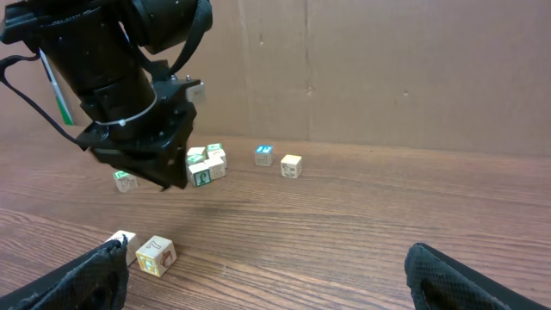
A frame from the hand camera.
[INFO] lateral correction for the pale cube seen at (134, 244): left
[INFO] the small cube seen at (156, 254) sideways distance from gripper (meters; use signs: + is right): -0.133
[INFO] forward distance from the gripper tips along the gripper's axis to the small cube seen at (156, 254) (meters): 0.167
[INFO] the pale cube seen at (134, 244) approach depth from fingertips (meters): 0.196
